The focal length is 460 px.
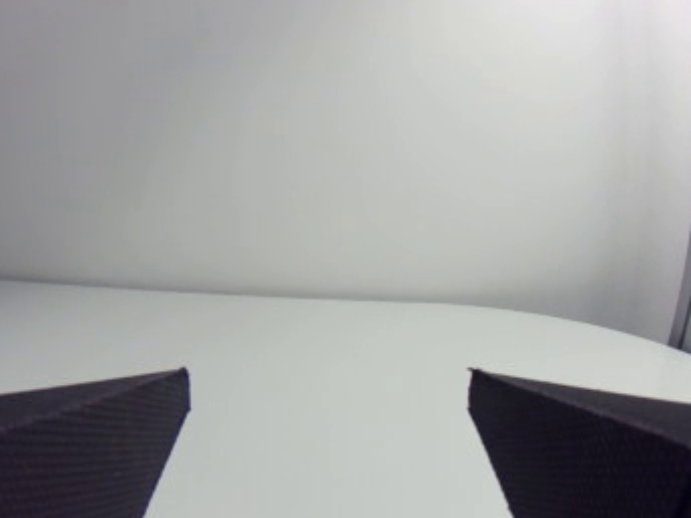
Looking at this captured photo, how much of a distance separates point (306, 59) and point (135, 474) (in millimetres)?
742

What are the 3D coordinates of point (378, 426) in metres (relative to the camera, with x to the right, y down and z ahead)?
(0.032, 0.160, 0.417)

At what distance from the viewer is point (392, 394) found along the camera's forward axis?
478mm

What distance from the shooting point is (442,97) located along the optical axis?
72.7 cm

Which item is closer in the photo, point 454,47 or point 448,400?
point 448,400

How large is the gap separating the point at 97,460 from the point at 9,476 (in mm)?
23

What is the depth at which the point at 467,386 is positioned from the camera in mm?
496

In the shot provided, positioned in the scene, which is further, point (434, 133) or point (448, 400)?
point (434, 133)

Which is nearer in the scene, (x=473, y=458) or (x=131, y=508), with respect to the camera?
(x=131, y=508)

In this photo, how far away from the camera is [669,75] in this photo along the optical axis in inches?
27.21

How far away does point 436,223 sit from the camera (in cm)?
78.2

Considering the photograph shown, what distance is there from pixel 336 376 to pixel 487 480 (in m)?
0.231

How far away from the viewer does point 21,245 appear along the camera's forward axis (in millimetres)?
806

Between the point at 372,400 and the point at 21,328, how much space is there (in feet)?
1.789

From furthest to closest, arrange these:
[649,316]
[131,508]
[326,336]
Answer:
1. [649,316]
2. [326,336]
3. [131,508]

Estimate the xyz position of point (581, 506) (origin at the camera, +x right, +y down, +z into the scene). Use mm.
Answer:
(41, 42, 62)

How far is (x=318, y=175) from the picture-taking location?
76.6 cm

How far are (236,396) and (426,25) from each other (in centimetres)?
64.4

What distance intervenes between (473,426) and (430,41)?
605mm

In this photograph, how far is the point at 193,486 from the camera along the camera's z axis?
0.315 m

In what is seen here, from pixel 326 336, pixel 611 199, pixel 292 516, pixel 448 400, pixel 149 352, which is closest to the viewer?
pixel 292 516

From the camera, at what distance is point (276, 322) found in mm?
678

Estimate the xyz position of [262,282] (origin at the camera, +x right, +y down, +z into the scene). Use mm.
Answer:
(-150, 42, 815)
